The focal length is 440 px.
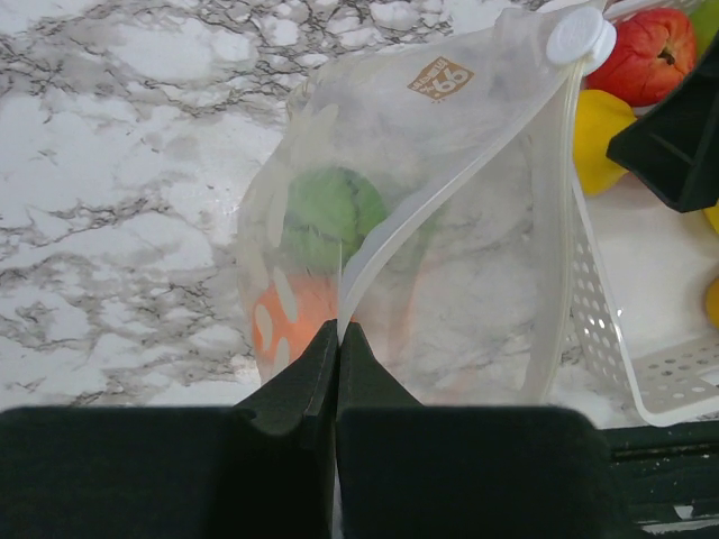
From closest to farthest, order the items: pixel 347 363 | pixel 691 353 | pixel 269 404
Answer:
pixel 269 404
pixel 347 363
pixel 691 353

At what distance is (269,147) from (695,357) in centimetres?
39.0

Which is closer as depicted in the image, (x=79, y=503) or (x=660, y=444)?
(x=79, y=503)

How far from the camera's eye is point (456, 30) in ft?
1.178

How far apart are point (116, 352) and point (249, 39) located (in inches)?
11.32

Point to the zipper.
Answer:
(557, 226)

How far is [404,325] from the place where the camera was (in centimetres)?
38.5

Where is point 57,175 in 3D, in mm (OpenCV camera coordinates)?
(-256, -83, 365)

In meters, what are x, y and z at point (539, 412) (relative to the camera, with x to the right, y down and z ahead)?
(0.013, 0.010, 0.032)

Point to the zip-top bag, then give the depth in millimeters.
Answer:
(461,258), 382 millimeters

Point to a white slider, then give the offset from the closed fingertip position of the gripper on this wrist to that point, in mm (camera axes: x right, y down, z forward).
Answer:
(581, 39), offset (70, -87, -23)

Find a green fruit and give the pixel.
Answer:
(329,213)

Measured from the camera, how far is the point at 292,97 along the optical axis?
14.19 inches

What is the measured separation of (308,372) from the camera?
0.318 ft

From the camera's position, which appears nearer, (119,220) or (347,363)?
(347,363)

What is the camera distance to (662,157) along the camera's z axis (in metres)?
0.230

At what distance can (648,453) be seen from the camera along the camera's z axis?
397mm

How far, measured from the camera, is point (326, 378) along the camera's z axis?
0.093 metres

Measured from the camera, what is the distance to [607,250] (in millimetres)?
374

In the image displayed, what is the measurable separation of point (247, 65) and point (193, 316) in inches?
8.43

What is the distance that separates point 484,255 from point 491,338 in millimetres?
74
